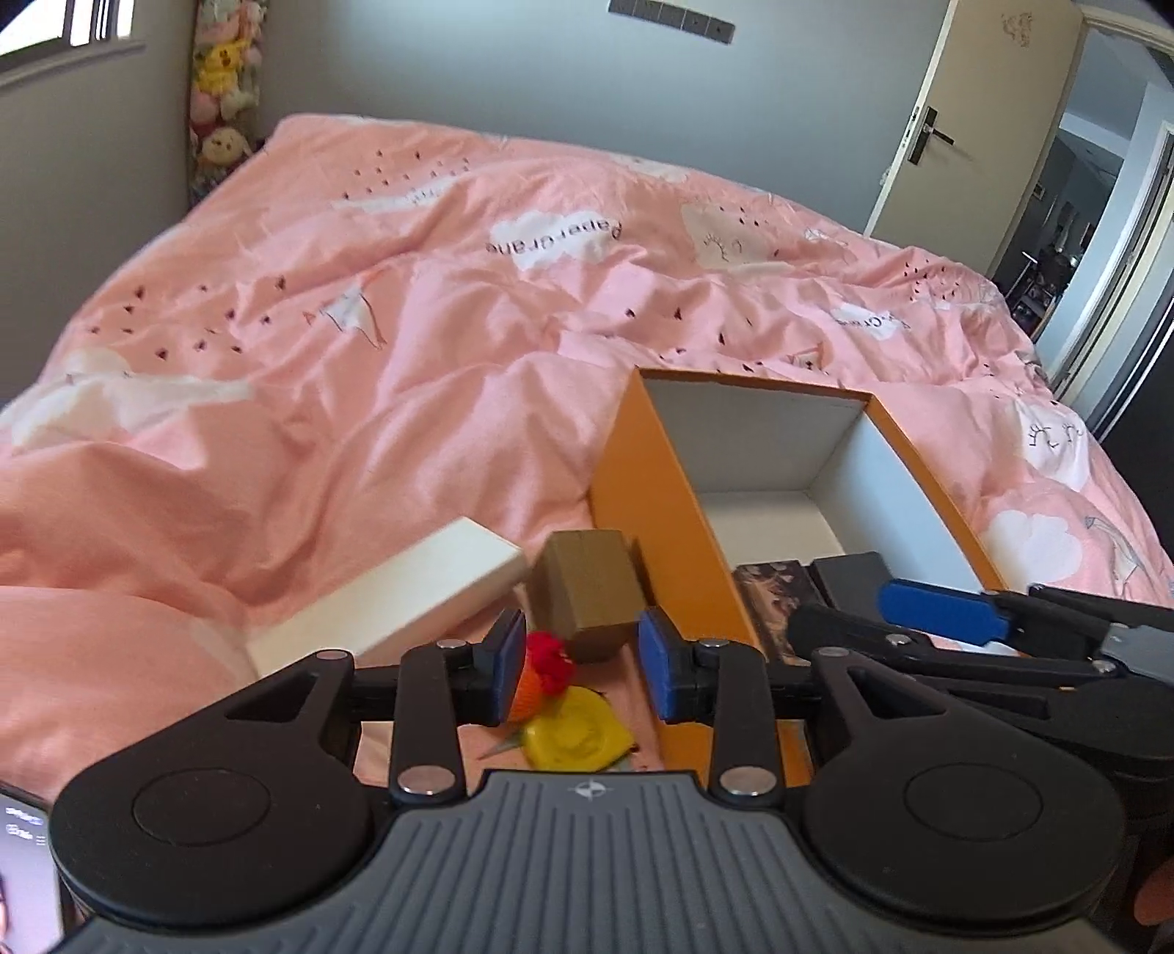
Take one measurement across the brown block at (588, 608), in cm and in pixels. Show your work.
True size ~ 7.8 cm
Edge pixels: (561, 531), (607, 659)
Size in the image = sqrt((607 - 561)**2 + (659 - 531)**2) = 136 px
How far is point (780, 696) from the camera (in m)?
0.093
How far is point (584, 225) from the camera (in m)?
0.620
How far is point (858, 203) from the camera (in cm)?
176.0
